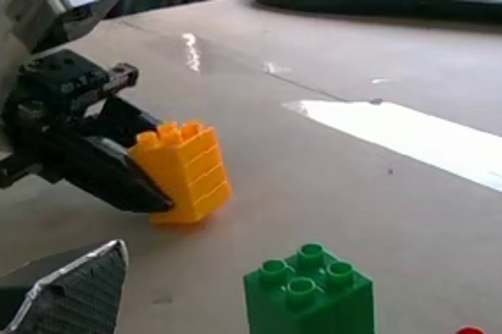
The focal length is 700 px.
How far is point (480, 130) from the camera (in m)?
0.413
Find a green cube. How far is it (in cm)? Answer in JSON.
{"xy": [313, 324], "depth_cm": 21.3}
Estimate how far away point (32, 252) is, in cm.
32.5
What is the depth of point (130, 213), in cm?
35.2
